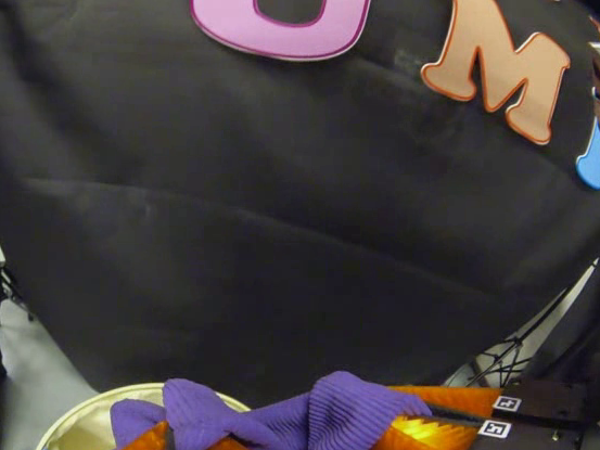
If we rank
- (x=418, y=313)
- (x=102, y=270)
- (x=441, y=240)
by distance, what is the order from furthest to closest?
(x=418, y=313) → (x=441, y=240) → (x=102, y=270)

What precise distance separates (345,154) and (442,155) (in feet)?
0.555

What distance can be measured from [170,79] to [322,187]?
28.0 cm

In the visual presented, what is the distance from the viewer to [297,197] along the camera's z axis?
0.529m

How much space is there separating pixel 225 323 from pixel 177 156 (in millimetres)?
355

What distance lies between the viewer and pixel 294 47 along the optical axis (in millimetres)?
431

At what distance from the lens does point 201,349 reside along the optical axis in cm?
63.3

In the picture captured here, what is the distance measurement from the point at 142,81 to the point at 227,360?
0.608 meters

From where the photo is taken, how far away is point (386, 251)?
59.2 cm

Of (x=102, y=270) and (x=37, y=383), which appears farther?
(x=37, y=383)

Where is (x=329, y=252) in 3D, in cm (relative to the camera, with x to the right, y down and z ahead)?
(5.0, 4.9, 57.6)

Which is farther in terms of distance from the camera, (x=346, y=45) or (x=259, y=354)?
(x=259, y=354)

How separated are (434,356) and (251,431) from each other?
0.737 metres

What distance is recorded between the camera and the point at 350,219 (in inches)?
21.92

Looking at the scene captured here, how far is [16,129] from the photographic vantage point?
0.392 meters

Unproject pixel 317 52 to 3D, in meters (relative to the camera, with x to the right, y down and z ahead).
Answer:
(0.045, -0.274, 0.438)

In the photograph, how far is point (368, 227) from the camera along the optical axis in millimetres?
568

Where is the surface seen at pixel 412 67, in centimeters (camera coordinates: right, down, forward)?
(19.0, -26.8, 46.0)

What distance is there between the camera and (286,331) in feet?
2.095

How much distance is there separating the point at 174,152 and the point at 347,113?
0.259 metres

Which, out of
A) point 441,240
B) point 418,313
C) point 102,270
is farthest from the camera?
point 418,313

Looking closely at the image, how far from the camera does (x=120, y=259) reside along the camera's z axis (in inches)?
20.42

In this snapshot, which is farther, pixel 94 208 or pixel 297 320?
pixel 297 320
